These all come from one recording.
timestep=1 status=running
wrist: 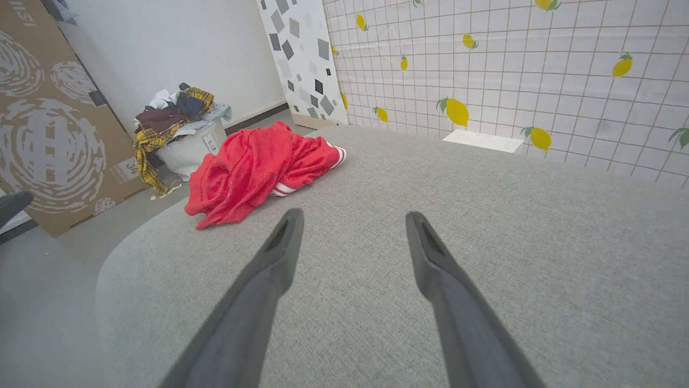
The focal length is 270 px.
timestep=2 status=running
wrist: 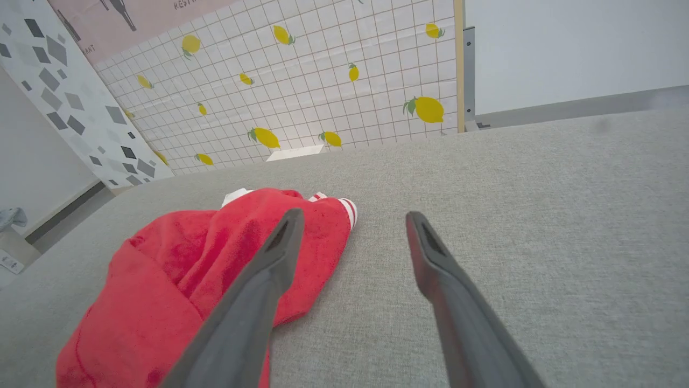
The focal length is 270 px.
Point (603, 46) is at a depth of 0.8 m.
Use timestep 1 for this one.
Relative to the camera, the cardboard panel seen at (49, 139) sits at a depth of 1.2 m.
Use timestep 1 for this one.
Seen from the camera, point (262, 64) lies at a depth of 2.0 m.
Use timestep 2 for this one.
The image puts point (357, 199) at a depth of 0.3 m.
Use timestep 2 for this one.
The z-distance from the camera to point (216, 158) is 1.1 m.
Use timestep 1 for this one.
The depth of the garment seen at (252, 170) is 0.3 m.
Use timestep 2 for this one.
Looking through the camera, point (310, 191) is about 0.3 m away.
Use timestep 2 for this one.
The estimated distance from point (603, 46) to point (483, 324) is 1.1 m.
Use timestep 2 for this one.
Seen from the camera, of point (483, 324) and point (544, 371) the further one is point (544, 371).
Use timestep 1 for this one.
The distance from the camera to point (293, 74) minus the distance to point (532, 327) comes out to 1.3 m.
